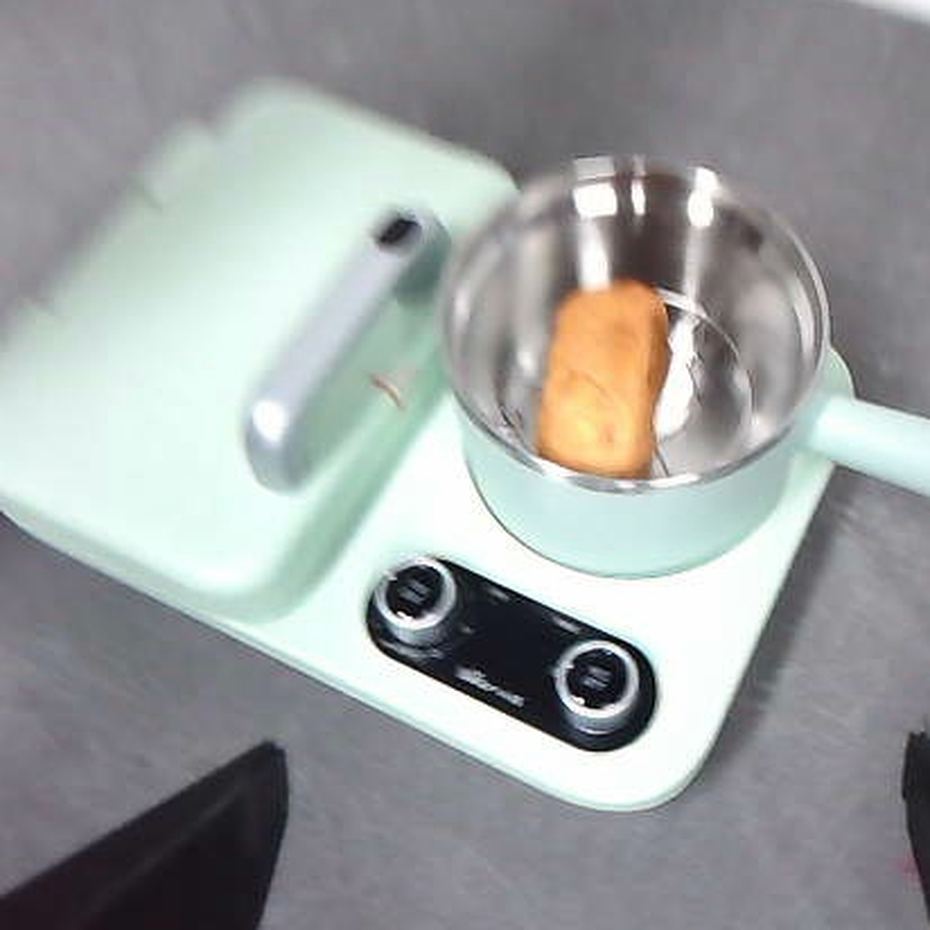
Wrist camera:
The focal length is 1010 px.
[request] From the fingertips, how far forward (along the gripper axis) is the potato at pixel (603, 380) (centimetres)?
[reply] approx. 28.5 centimetres
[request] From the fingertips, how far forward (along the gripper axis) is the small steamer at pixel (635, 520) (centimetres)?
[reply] approx. 26.8 centimetres
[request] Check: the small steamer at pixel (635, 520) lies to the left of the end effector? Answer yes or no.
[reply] no
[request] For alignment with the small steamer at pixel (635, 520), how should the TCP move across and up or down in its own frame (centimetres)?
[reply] right: 1.5 centimetres / down: 6.8 centimetres
